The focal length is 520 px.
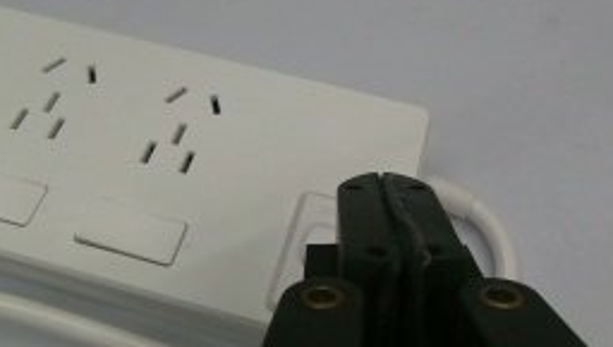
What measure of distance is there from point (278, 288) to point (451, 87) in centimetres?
11.5

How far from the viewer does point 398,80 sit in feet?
0.69

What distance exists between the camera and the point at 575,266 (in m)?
0.17

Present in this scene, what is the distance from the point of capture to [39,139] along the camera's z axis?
16.8cm

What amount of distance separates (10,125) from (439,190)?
13.9 centimetres

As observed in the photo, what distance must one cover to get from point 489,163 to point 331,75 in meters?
0.07

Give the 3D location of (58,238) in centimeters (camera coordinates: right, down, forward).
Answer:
(-7.0, 1.9, 15.1)

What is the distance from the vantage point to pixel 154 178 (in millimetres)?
161

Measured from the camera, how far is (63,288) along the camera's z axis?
16.3 centimetres

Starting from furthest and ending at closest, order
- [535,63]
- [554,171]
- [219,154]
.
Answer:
[535,63] > [554,171] > [219,154]

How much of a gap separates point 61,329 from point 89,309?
0.02 meters

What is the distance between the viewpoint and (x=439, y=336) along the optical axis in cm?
7.8

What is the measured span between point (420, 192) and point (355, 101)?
79 millimetres

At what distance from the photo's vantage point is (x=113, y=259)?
0.15 meters

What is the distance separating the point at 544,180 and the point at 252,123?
0.11 metres

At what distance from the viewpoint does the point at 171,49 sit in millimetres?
188

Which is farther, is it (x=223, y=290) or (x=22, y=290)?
(x=22, y=290)

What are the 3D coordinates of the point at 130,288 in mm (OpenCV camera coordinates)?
(-48, 32, 144)

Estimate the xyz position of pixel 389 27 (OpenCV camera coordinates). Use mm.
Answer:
(36, -62, 226)

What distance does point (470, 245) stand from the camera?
17.3 cm

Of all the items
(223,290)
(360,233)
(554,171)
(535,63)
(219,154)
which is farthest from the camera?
(535,63)

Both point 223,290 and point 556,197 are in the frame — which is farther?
point 556,197
